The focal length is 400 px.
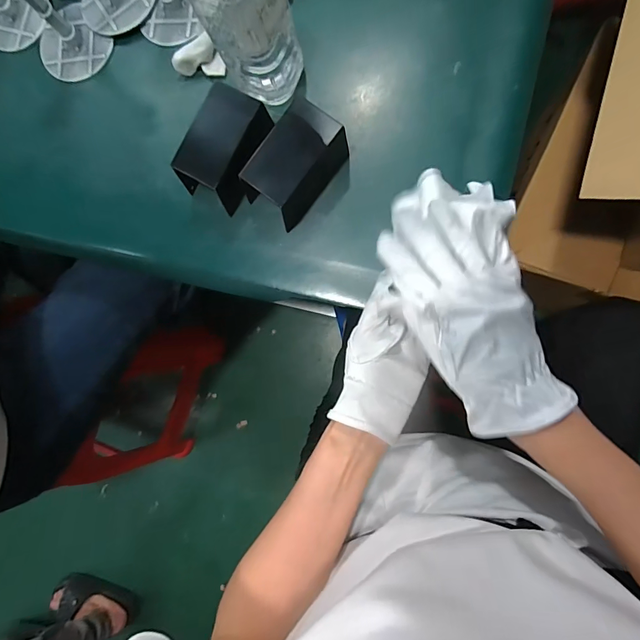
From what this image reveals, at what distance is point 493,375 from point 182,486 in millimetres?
1162

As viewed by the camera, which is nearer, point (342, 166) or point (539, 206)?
point (342, 166)

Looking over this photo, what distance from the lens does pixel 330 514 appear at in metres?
0.34

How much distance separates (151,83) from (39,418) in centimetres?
50.0

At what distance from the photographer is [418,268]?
0.33 meters

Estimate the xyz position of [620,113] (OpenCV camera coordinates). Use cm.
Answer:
(37.1, -25.5, 49.0)

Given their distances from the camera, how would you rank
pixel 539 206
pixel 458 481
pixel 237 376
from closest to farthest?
pixel 458 481 → pixel 539 206 → pixel 237 376

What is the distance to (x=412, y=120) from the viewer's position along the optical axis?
0.42 metres

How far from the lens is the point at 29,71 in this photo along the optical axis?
47.8 cm

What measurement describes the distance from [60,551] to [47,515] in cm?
14.1

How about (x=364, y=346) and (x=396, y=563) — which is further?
(x=364, y=346)

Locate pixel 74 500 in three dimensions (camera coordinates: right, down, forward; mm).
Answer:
(-945, 695, 1529)

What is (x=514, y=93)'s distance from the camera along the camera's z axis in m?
0.40

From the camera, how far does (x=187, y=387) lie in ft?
3.69

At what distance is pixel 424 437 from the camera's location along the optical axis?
45.5 centimetres

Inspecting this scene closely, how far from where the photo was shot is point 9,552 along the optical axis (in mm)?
1397

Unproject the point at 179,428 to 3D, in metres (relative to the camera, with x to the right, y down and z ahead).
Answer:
(-0.405, 0.314, 1.146)

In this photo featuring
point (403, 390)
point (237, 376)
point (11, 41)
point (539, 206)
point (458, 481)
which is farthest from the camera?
point (237, 376)

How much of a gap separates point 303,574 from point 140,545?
113.0 cm

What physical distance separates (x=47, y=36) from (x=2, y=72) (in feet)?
0.24

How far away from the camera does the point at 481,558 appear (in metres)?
0.27

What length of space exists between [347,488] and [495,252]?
23.5cm

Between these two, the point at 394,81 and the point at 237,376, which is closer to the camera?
the point at 394,81
